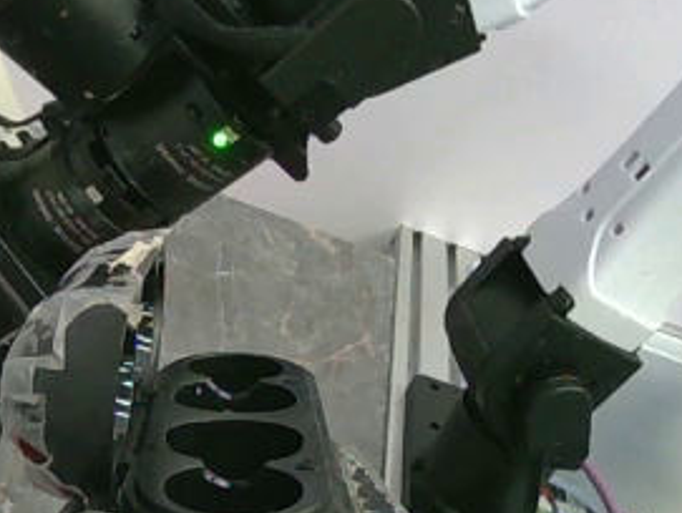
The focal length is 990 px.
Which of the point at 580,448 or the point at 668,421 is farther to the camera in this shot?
the point at 668,421

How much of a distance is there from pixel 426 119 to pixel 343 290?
0.526 feet

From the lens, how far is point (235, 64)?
34.8 centimetres

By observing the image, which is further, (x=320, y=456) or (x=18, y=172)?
(x=18, y=172)

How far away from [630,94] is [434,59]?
0.45 m

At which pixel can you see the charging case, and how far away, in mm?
(230,413), 126 mm

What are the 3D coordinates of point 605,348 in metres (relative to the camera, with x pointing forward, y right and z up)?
(0.460, 0.120, -0.043)

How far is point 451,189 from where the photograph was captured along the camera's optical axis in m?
0.80

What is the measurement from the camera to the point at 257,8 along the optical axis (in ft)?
1.18

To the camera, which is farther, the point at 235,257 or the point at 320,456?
the point at 235,257

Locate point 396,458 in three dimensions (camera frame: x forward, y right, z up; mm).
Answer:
(566, 31, -117)

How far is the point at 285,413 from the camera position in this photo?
0.13m

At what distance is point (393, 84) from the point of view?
34.9cm

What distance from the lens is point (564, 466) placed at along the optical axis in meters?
0.49

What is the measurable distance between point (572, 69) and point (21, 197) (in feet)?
1.60

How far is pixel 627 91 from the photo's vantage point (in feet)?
2.49

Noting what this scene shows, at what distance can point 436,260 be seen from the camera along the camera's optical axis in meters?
0.79

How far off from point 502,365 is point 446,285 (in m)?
0.30
